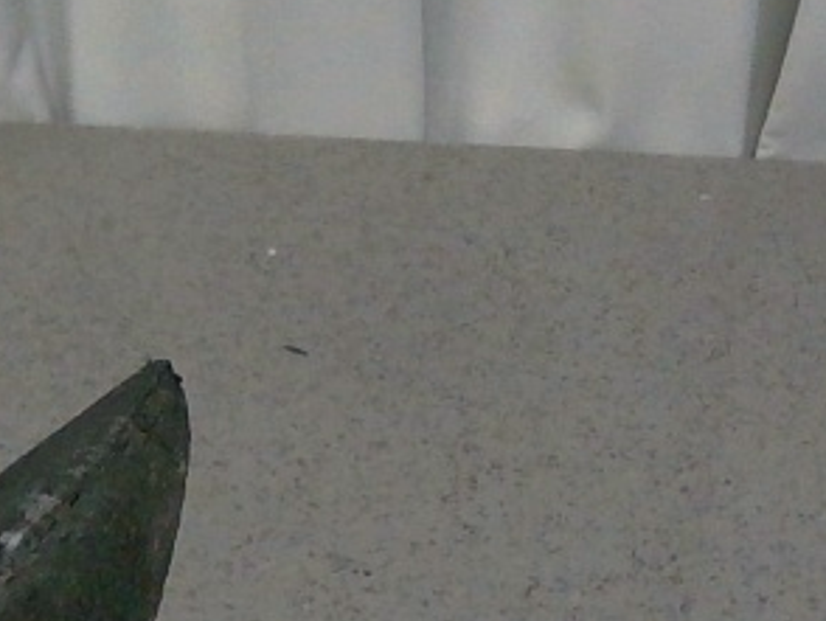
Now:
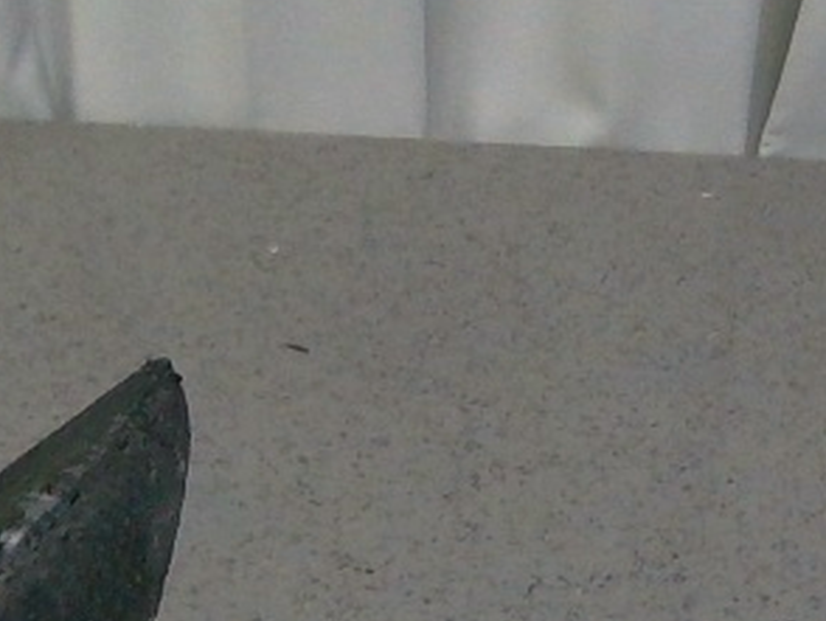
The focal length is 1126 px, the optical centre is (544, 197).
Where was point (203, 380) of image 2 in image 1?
[202, 383]
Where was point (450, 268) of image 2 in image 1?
[448, 270]
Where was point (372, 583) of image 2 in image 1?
[370, 585]
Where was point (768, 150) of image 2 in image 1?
[766, 152]
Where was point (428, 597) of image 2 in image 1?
[426, 599]
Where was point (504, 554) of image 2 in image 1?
[502, 556]
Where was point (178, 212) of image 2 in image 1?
[176, 214]
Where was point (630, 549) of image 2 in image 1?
[628, 551]
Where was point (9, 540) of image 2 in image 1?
on the gripper
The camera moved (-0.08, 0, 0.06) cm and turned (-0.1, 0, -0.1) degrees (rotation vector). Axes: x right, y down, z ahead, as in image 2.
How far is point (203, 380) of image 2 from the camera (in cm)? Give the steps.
In image 1: (202, 383)
Lens distortion: small
Corrected for the turn = (202, 383) rotated by (0.1, 0, 0.1) degrees = (202, 380)
Shift in x = 202 - 203 = -1 px, too small to triangulate
Depth by eye ~ 48.5 cm
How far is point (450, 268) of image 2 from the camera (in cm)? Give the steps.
In image 1: (448, 270)
Lens distortion: small
Corrected for the turn = (448, 270) rotated by (0.1, 0, 0.1) degrees = (448, 268)
Shift in x = 448 - 450 = -2 px, too small to triangulate
Depth by eye ~ 56.0 cm
